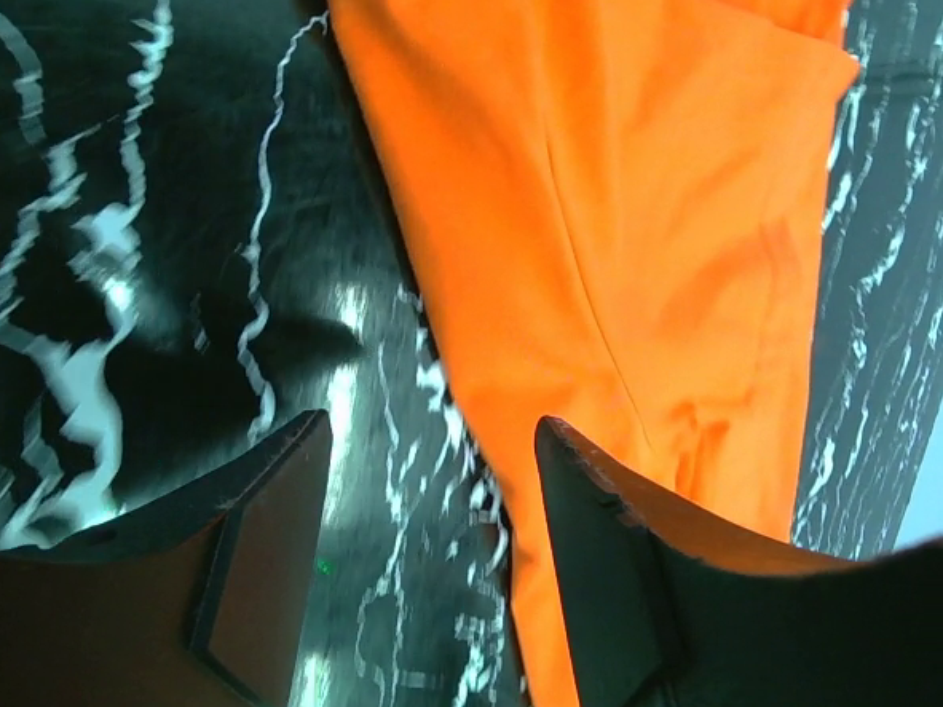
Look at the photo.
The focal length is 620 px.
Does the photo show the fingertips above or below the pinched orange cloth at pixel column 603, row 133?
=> below
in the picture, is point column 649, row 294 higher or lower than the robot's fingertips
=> higher
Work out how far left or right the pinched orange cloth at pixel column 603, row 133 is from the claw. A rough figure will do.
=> 49 mm right
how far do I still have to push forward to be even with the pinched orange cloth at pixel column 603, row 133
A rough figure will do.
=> 84 mm
